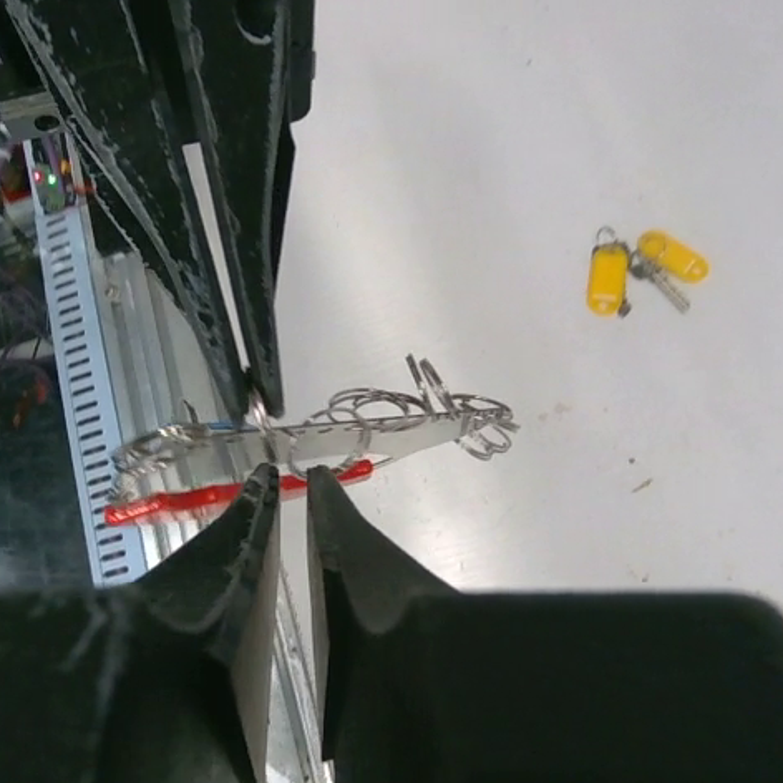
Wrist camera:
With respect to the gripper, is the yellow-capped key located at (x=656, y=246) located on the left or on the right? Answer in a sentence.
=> For alignment with the yellow-capped key located at (x=656, y=246), the direction of travel is right.
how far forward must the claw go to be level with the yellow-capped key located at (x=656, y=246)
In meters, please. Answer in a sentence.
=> Counting only the direction the gripper points, the yellow-capped key located at (x=656, y=246) is ahead of the jaw tips by 0.277 m.
